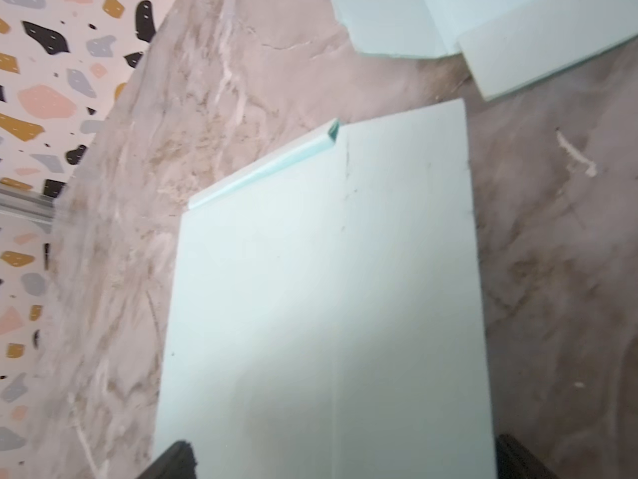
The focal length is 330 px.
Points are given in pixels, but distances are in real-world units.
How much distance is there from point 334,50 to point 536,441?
193 mm

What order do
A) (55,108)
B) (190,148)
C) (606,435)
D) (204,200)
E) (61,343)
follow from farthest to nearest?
(55,108) > (61,343) > (190,148) > (204,200) > (606,435)

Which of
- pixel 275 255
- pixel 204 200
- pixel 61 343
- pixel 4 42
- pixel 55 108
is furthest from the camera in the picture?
pixel 55 108

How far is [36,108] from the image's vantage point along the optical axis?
519mm

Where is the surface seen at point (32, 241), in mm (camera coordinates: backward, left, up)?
(-615, 489, -6)

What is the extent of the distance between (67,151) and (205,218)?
22.21 inches

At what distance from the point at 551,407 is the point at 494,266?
0.04m

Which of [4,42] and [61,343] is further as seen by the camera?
[4,42]

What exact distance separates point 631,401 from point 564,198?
5.5 cm

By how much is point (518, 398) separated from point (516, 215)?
0.05 m

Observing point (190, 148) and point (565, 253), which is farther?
point (190, 148)

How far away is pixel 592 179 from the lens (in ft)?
0.32

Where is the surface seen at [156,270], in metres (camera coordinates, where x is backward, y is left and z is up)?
(-0.286, 0.133, -0.025)

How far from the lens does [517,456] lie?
0.08 meters

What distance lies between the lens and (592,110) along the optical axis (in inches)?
4.00

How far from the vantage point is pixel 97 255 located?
0.40m

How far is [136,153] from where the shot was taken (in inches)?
15.09

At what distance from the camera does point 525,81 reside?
100 mm

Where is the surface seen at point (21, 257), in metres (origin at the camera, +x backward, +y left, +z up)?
(-0.592, 0.489, -0.030)

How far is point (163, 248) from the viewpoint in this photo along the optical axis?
287 mm

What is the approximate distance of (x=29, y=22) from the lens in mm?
441

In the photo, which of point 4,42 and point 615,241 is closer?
point 615,241

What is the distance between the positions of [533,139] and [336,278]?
8.0cm
